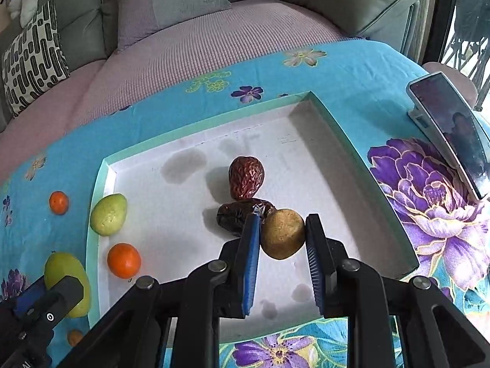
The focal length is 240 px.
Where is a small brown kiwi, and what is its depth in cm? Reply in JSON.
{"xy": [282, 239], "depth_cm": 11.0}
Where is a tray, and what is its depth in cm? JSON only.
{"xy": [172, 178], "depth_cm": 25.3}
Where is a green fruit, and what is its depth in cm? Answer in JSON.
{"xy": [108, 216], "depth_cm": 19.2}
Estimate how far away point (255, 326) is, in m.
0.155
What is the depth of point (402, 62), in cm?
36.3
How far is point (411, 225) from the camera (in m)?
0.193
